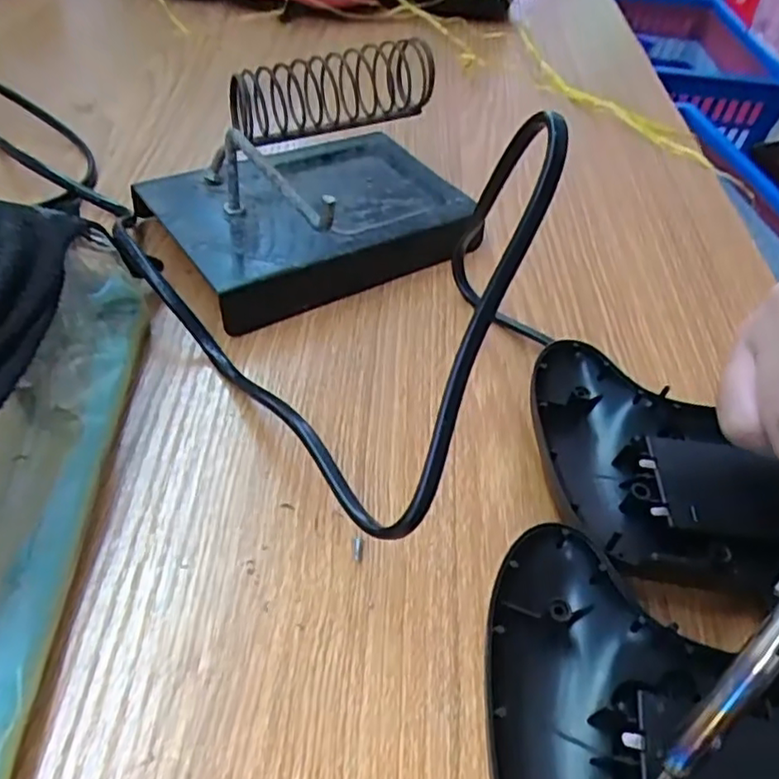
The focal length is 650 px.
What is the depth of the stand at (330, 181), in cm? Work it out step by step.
Opposite edges: (131, 199), (432, 88)
True size ≈ 13.7 cm
Size in pixels = √((432 − 131)² + (199 − 88)²) = 321 px
Distance from the camera = focal length × true size / size in pixels = 650 × 13.7 / 321 = 27.7 cm
